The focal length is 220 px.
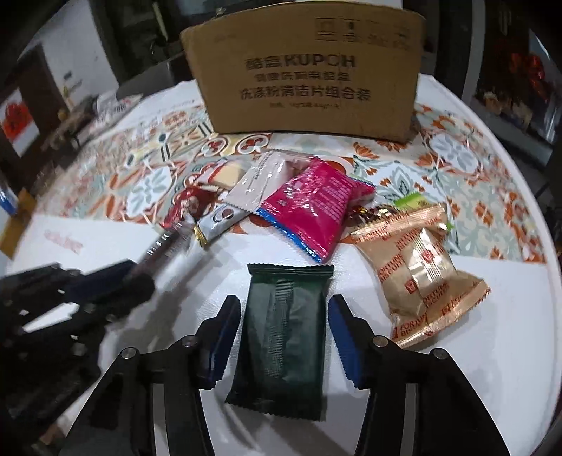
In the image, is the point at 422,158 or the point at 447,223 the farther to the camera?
the point at 422,158

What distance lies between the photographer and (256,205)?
15.4 centimetres

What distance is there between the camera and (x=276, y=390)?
0.092 metres

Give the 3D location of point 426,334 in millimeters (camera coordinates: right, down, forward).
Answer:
(73, 48, 87)

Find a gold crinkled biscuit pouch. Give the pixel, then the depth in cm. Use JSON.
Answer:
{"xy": [420, 277], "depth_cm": 9.2}

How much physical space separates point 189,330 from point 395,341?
0.127 m

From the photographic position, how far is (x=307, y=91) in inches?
6.78

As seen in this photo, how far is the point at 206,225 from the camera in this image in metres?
0.162

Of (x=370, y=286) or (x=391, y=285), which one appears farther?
(x=370, y=286)

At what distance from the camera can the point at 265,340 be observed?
108 mm

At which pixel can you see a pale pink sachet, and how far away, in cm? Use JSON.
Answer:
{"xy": [267, 177], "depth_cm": 15.7}

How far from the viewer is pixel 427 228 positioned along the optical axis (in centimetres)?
9.9

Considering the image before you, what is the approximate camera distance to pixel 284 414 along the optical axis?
0.084 metres

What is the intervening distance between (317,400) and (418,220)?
117 millimetres

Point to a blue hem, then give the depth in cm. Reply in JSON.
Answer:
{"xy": [296, 239], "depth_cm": 13.9}

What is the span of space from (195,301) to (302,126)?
7.91 inches

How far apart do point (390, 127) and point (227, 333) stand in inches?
9.00

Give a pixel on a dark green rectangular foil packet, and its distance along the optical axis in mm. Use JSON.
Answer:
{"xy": [285, 337], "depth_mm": 108}

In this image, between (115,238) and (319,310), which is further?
(115,238)

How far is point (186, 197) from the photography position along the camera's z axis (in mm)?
166

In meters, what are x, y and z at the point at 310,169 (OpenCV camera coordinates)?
(0.018, -0.049, 0.140)
